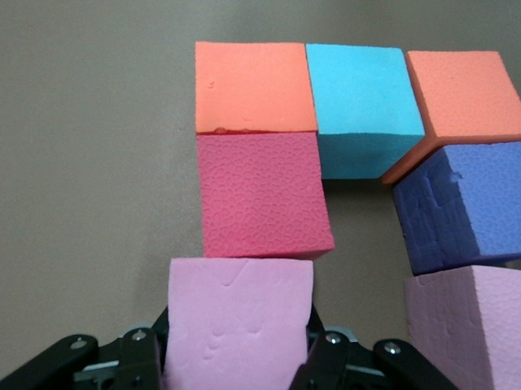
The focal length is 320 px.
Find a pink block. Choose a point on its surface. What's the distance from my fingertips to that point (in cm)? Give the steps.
Where the fingertips would meet: pixel (243, 317), depth ~ 16.4 cm
Pink block: pixel (239, 312), depth ~ 12.2 cm
Forward = object depth - fingertip depth = 12.2 - 16.4 = -4.2 cm
Right of the fingertips ~ 0.1 cm
Down from the fingertips ~ -1.8 cm
Total distance = sqrt(forward**2 + right**2 + down**2) = sqrt((-4.2)**2 + 0.1**2 + (-1.8)**2) = 4.6 cm
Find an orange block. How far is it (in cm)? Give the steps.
Position in the image: (252, 85)
Opposite edges: (195, 88), (310, 88)
Span in pixels = 310 - 195 = 115 px
Real span ~ 6.1 cm
Distance = focal length * real span / span in pixels = 320 * 6.1 / 115 = 17.0 cm
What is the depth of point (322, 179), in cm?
21.9
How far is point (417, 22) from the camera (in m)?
0.282
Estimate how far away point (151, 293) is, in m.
0.183
